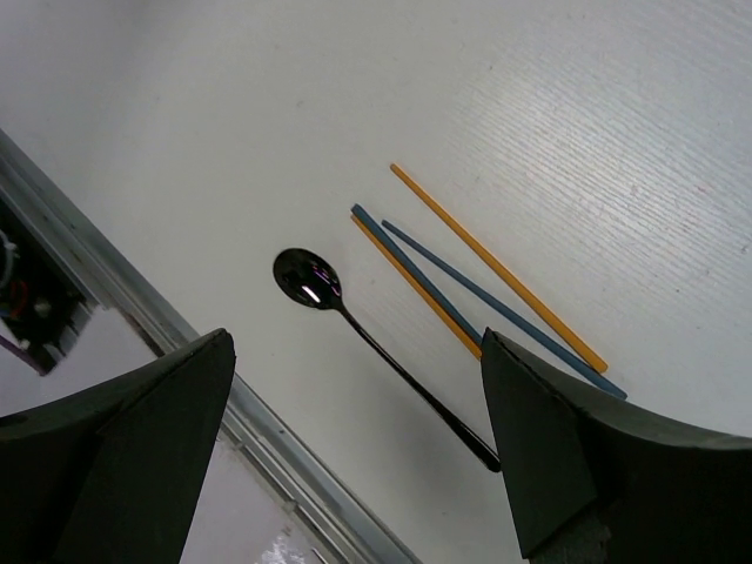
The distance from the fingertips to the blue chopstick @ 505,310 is 167 mm.
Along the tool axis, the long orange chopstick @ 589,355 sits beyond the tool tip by 62 mm.
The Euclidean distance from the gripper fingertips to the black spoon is 186 mm.
